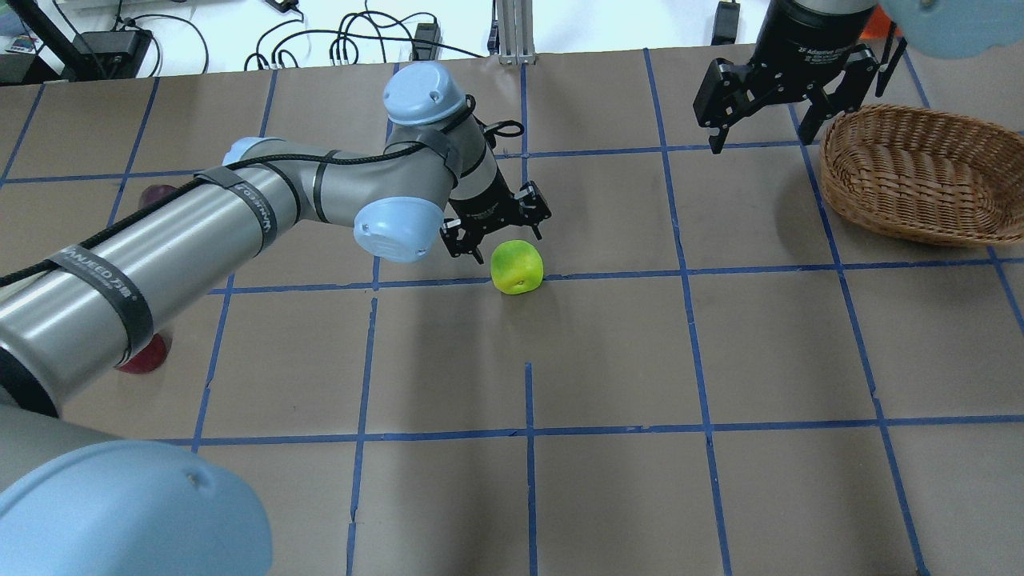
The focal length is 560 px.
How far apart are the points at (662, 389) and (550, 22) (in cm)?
85.3
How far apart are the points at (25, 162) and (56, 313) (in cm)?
99.3
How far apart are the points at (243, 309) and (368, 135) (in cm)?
37.9
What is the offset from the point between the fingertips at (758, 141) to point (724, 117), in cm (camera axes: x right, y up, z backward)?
-5.3, 1.0, 4.9
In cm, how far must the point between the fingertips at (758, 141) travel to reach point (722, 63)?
11.9
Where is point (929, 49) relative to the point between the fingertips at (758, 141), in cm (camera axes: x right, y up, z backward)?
-3.3, -2.5, 28.3
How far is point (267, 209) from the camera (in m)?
0.483
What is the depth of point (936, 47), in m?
0.293
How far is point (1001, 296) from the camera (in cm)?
83.2
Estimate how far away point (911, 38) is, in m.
0.295
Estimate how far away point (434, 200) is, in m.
0.531
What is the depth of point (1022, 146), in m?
0.865
